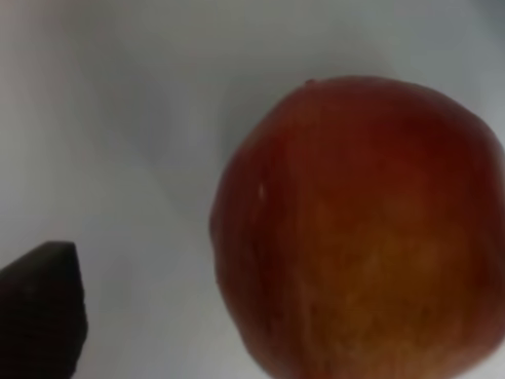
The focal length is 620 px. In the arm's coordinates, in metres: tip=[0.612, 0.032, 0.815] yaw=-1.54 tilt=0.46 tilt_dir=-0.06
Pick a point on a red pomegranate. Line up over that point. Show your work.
Red pomegranate: at (370, 224)
Spot straight below the gripper: (343, 289)
Gap right in the picture ≈ 0.002 m
Gap up in the picture ≈ 0.013 m
Picture right, in the arm's axes = (cos(yaw), sin(yaw)) = (cos(-1.54), sin(-1.54)) = (0.031, -1.000)
Picture up, in the arm's axes = (-sin(yaw), cos(yaw)) = (1.000, 0.031)
Move = gap right · picture right + gap up · picture up = 0.002 · (0.031, -1.000) + 0.013 · (1.000, 0.031) = (0.013, -0.002) m
Target = tip + move = (0.612, 0.032) + (0.013, -0.002) = (0.625, 0.030) m
Distance to move = √(0.013² + (-0.002)²) = 0.013 m
Lined up already (within 0.02 m)? 0.013 < 0.02, so yes
